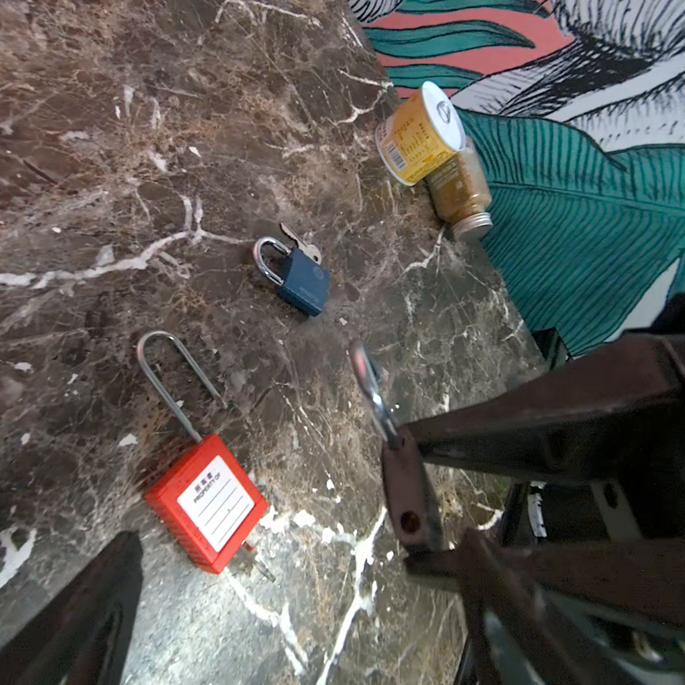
[request] Printing this photo line by line beginning at the top, would the silver shackle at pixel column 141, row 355 start printing later than the key at pixel column 304, row 246?
[reply] Yes
[request] If the image were rotated 180 degrees, which side of the silver shackle would the blue padlock at pixel column 301, row 281 be on, left or right?
[reply] Left
[request] If the blue padlock at pixel column 301, row 281 and the silver shackle were swept leftward together in the camera's view, which of the blue padlock at pixel column 301, row 281 or the silver shackle would be at the back, liable to be bumped from behind?
[reply] The blue padlock
